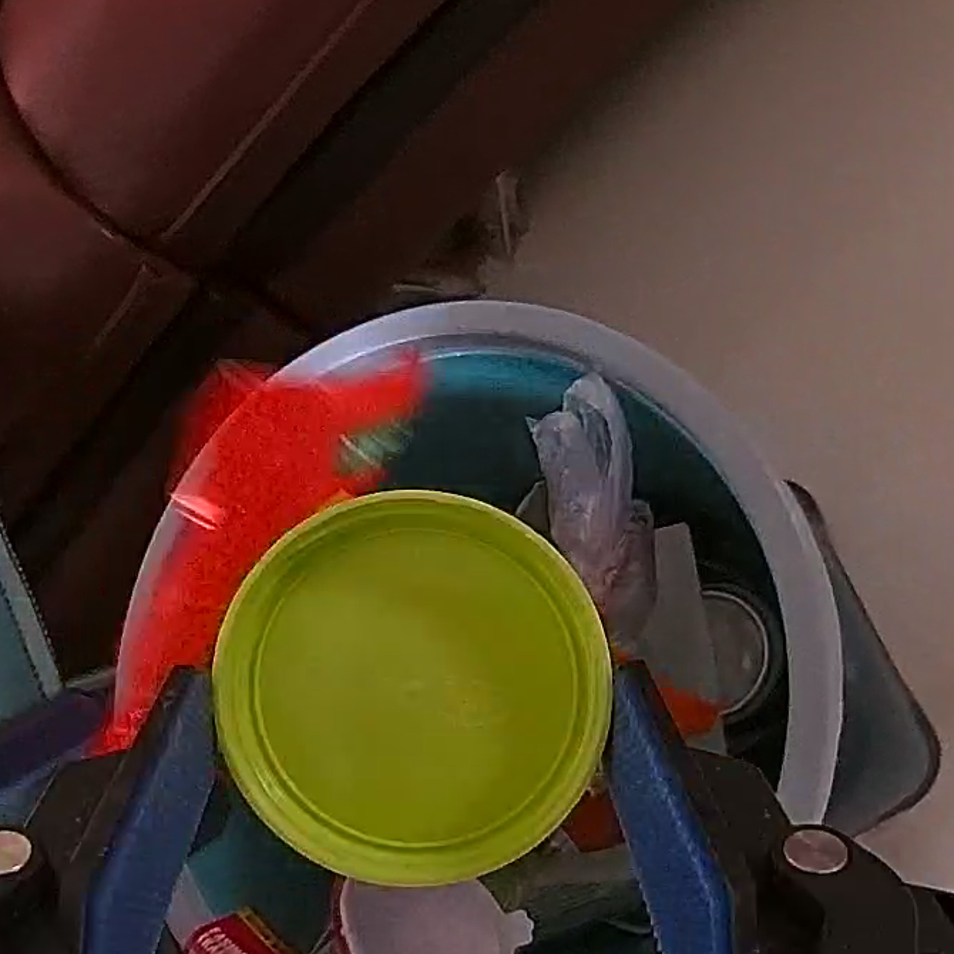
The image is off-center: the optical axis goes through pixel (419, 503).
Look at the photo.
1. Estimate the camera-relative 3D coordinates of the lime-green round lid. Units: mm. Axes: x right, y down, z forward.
[1, 32, 125]
